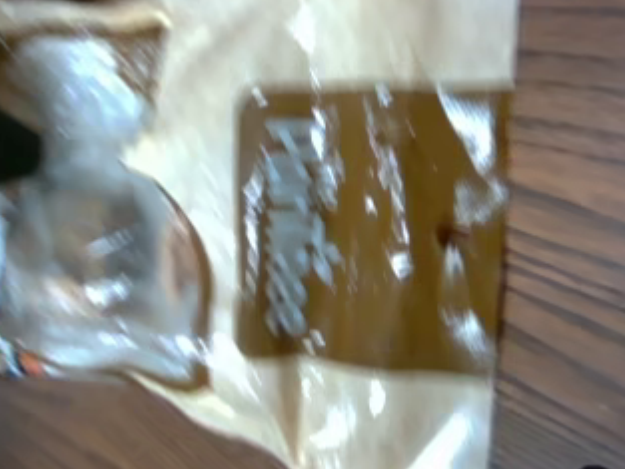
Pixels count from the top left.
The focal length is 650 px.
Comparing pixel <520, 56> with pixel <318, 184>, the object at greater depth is pixel <318, 184>.
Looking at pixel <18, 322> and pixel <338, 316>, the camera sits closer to pixel <338, 316>.
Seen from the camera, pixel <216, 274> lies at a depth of 201 millimetres.
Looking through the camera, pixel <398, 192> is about 166 millimetres away.
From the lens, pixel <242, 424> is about 209 millimetres away.
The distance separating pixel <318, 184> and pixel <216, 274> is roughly 46 millimetres.
